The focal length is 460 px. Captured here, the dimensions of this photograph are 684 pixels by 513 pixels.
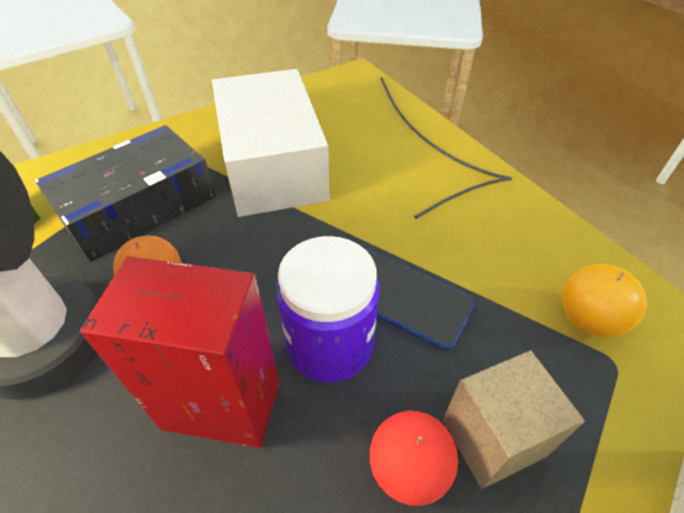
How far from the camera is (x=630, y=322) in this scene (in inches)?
16.10

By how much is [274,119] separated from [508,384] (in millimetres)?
387

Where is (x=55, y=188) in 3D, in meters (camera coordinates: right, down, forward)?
(-0.312, -0.074, 0.500)

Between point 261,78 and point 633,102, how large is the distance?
1.890 metres

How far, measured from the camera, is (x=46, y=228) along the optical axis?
0.545 meters

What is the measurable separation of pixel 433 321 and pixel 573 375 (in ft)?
0.441

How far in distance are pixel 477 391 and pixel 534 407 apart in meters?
0.040

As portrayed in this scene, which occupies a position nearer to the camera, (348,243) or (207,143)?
(348,243)

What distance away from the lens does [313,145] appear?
51.1 cm

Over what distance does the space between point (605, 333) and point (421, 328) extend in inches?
6.53

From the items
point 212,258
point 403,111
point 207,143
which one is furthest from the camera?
point 403,111

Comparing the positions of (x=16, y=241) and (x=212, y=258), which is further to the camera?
(x=212, y=258)

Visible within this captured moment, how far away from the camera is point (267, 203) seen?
552 millimetres

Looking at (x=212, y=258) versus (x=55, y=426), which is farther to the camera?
(x=212, y=258)

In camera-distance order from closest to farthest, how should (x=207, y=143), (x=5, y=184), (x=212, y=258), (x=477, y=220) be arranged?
(x=5, y=184) < (x=212, y=258) < (x=477, y=220) < (x=207, y=143)

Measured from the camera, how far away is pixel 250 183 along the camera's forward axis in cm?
52.3

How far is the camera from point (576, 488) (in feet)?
1.185

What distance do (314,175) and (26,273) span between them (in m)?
0.299

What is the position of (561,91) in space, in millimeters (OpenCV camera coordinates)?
(934, -703, 1959)

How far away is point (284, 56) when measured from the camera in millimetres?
2159

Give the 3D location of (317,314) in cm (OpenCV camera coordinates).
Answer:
(-1.8, 4.3, 33.6)

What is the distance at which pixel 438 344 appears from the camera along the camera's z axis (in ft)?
1.432

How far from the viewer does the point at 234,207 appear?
56.7cm
